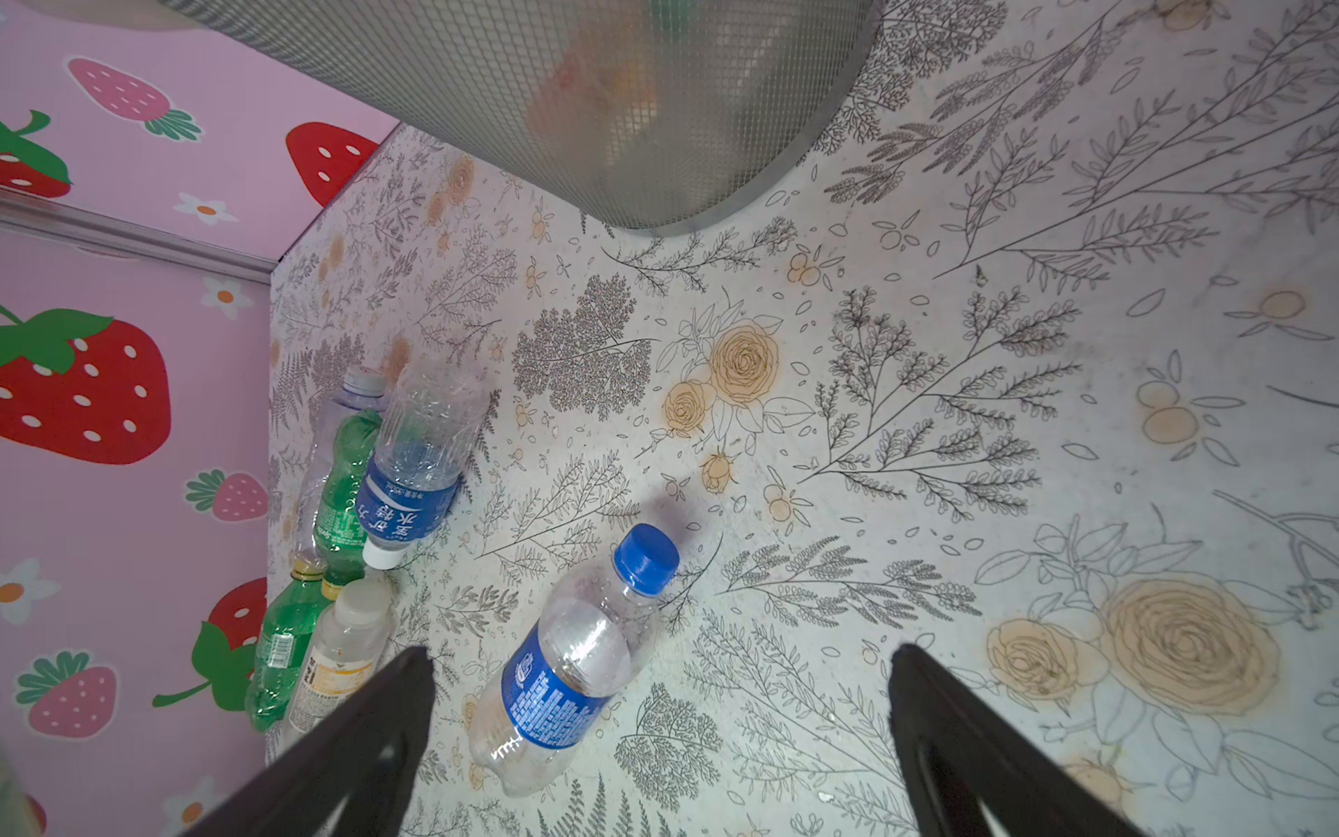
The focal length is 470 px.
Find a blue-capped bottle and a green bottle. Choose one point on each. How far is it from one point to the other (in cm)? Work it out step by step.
Blue-capped bottle: pixel (583, 652), depth ≈ 22.8 cm
Green bottle: pixel (341, 536), depth ≈ 39.3 cm
Offset across the image ≈ 23.1 cm
Depth offset = 39.3 − 22.8 = 16.5 cm
Distance = √(offset across the image² + depth offset²) = √(23.1² + 16.5²) = 28.4 cm
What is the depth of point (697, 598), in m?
0.25
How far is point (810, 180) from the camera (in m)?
0.23
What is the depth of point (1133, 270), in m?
0.16
